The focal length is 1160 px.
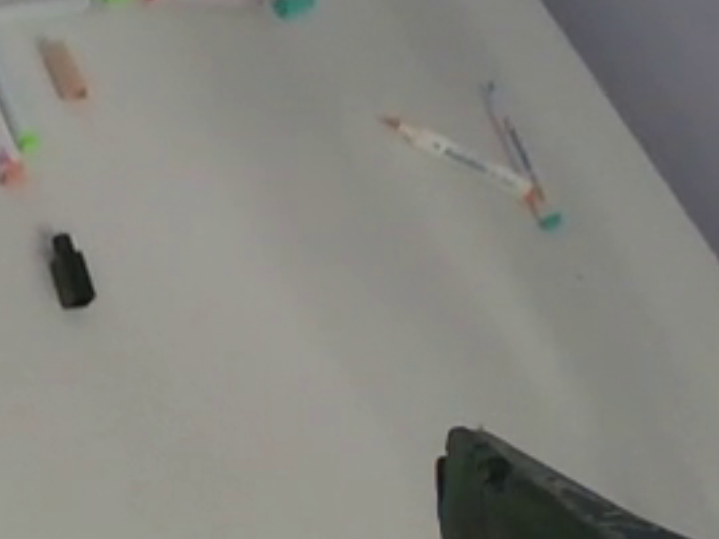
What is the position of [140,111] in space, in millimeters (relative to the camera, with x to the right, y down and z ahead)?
(-112, -81, 581)

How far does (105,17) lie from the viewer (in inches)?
23.57

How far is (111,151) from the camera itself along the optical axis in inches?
21.76

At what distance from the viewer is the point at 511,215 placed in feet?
2.44

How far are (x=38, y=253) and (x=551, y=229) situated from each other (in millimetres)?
375

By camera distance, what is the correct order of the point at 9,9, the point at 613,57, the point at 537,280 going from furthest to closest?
the point at 613,57 → the point at 537,280 → the point at 9,9

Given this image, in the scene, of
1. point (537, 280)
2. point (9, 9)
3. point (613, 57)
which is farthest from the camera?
point (613, 57)

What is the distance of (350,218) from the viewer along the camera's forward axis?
64.3cm

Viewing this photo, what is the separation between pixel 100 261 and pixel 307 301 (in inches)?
4.63

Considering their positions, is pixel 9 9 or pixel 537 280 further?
pixel 537 280

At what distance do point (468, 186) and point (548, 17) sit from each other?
0.25 m

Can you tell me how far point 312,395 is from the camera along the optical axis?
1.823 ft

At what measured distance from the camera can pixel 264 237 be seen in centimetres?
59.1

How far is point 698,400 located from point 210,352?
36.7 centimetres

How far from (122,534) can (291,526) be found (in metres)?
0.09

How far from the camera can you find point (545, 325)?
27.86 inches

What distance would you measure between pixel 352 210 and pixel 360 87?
0.10m

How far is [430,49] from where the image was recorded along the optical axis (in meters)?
0.79

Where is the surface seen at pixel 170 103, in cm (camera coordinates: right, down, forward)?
(-10.0, -8.7, 59.8)

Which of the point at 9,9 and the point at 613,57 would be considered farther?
the point at 613,57

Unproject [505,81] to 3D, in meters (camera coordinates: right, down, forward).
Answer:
(0.094, -0.127, 0.828)

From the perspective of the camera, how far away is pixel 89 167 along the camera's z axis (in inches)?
21.19
